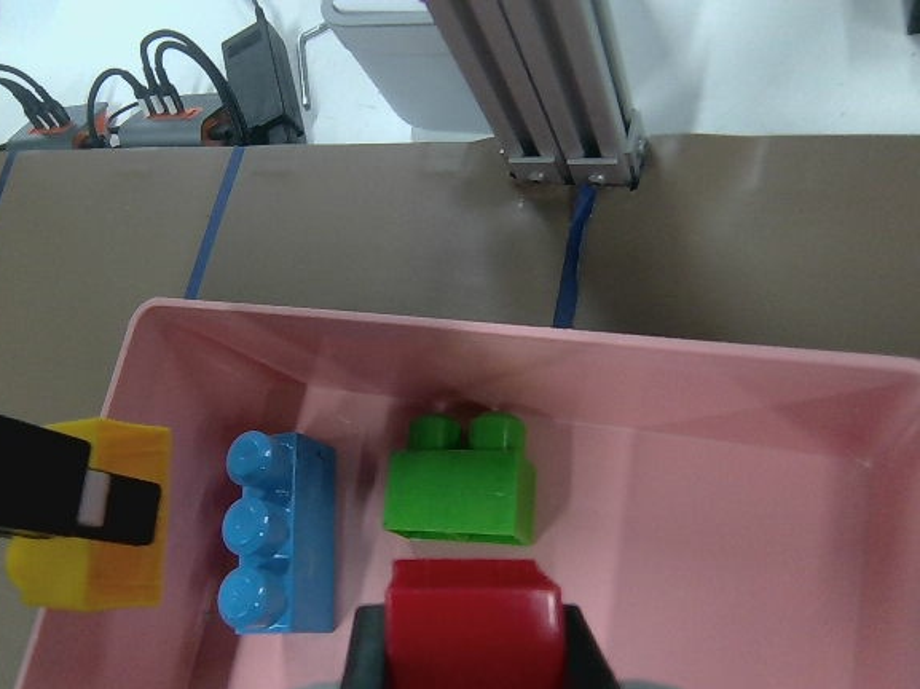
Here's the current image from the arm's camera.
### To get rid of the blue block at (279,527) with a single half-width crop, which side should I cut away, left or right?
left

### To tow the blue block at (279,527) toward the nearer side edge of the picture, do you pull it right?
no

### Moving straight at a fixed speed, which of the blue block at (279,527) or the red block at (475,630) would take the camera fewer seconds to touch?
the red block

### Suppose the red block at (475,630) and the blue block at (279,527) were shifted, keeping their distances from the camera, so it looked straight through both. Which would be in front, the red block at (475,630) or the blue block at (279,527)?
the red block

